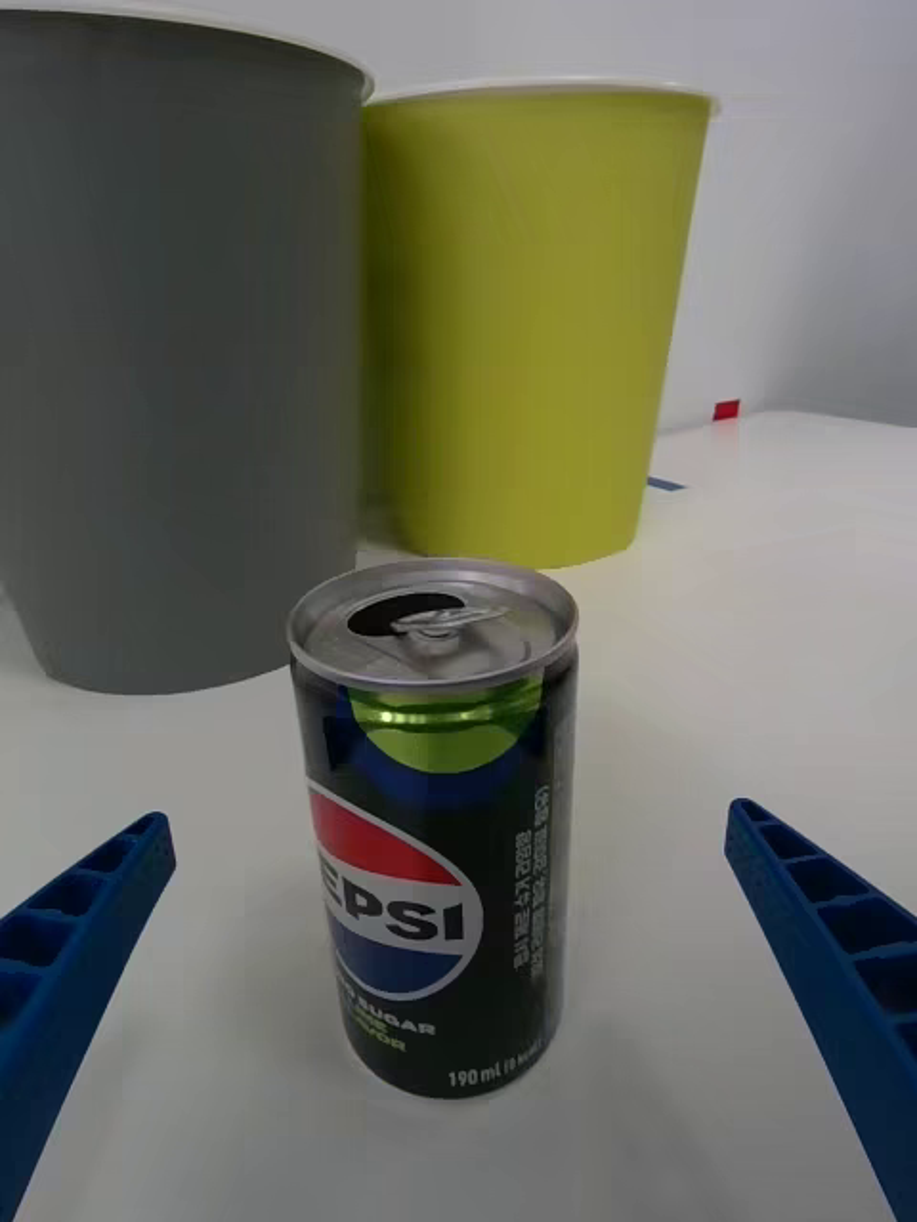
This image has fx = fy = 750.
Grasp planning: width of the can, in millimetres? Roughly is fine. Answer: I'd put it at 48 millimeters.
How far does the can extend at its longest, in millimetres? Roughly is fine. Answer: About 113 millimeters, I think.
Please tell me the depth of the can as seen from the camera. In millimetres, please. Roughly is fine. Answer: 124 millimeters from the camera.
